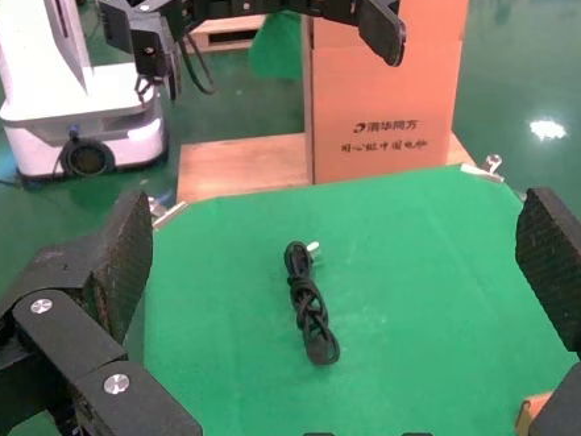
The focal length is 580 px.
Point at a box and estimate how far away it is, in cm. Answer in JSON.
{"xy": [377, 106], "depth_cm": 169.5}
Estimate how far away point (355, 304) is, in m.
0.767
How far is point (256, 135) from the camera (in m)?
2.664
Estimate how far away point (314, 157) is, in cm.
178.5
